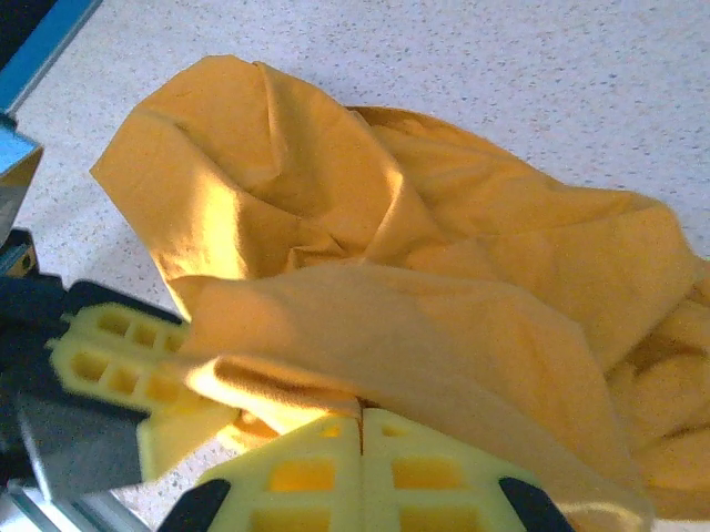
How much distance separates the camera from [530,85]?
34.2 cm

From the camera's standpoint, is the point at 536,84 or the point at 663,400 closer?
the point at 663,400

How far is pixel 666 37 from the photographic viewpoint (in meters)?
0.325

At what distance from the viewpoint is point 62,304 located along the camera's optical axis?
0.478 ft

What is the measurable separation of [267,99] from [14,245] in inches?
7.27

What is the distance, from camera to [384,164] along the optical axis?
29.4cm

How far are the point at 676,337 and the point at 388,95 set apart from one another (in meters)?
0.277

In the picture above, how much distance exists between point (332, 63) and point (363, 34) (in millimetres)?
41

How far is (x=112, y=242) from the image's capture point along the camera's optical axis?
40.2 centimetres

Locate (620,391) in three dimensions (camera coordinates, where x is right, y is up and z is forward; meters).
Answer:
(0.140, -0.064, 0.228)

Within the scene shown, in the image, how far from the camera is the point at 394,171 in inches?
11.32

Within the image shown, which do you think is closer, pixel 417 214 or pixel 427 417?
pixel 427 417

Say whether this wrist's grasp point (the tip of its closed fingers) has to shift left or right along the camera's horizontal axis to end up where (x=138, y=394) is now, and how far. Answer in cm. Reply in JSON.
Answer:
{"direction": "left", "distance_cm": 7.1}

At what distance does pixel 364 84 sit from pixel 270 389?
0.344m

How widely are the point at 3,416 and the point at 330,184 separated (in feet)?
0.744

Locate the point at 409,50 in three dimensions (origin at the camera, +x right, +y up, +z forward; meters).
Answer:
(0.048, 0.198, 0.387)

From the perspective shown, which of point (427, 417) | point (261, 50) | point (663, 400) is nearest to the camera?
point (427, 417)

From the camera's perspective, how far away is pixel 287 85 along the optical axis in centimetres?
30.2

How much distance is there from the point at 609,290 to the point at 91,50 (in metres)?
0.607

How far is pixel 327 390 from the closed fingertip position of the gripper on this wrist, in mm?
14

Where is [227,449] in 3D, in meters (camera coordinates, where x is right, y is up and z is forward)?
(-0.090, -0.126, 0.303)

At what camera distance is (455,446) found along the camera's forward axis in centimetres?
7.3

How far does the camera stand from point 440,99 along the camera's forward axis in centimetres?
36.0

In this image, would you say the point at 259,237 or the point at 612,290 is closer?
the point at 612,290

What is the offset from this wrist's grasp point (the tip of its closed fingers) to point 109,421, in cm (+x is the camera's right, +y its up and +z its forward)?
(-7.4, -1.0, 3.3)

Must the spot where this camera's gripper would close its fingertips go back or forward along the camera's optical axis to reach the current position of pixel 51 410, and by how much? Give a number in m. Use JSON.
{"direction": "forward", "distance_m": 0.028}

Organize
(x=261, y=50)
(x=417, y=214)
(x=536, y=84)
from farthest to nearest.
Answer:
(x=261, y=50) > (x=536, y=84) > (x=417, y=214)
